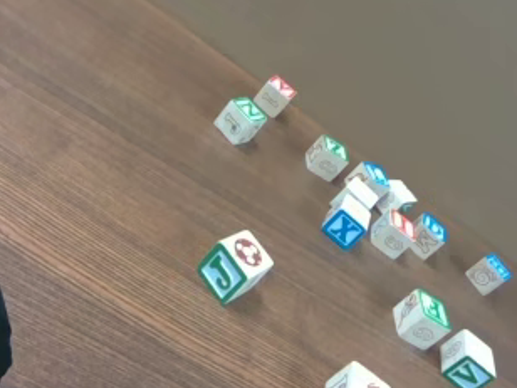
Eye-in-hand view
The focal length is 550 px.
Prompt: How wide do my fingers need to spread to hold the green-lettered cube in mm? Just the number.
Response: 40

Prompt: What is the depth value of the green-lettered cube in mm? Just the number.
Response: 331

